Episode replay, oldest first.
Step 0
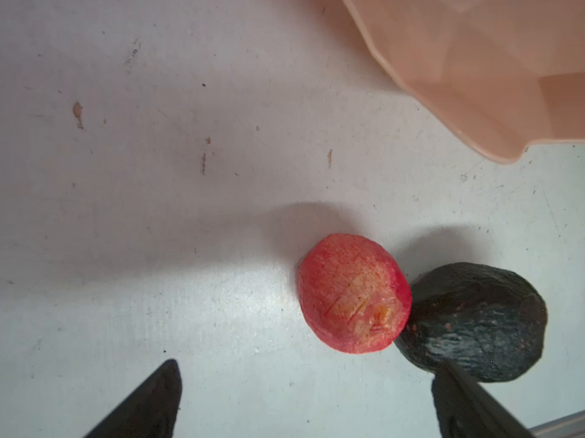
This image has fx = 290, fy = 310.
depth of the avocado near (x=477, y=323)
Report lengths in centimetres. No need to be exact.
14 centimeters
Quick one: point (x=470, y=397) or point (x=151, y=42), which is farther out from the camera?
point (x=151, y=42)
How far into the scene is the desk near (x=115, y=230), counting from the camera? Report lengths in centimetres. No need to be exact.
14 centimeters
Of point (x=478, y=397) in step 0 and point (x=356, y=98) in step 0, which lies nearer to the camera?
point (x=478, y=397) in step 0
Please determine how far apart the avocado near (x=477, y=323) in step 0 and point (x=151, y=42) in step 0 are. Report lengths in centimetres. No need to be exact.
21 centimeters
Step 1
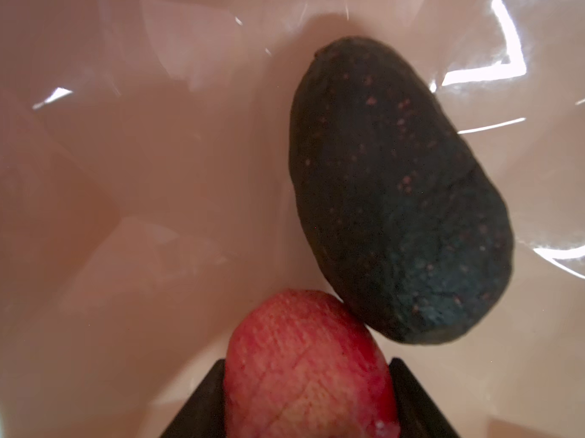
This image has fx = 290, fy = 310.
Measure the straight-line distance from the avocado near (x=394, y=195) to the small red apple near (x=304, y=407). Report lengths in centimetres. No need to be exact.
6 centimeters
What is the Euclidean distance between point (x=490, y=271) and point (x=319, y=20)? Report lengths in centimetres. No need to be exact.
8 centimeters
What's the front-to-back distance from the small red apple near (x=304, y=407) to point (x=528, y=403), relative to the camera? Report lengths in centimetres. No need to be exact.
5 centimeters
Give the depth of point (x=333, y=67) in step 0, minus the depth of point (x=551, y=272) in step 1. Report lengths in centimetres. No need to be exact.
4 centimeters
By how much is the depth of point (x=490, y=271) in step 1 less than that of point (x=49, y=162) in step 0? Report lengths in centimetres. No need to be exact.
6 centimeters
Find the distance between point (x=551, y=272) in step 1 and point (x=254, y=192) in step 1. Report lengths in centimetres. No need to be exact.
13 centimeters
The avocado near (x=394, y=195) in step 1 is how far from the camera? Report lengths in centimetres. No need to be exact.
8 centimeters
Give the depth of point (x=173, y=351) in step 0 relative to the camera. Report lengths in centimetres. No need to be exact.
16 centimeters
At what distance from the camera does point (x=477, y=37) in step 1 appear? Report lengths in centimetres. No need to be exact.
9 centimeters
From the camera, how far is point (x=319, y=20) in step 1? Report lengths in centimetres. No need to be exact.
9 centimeters
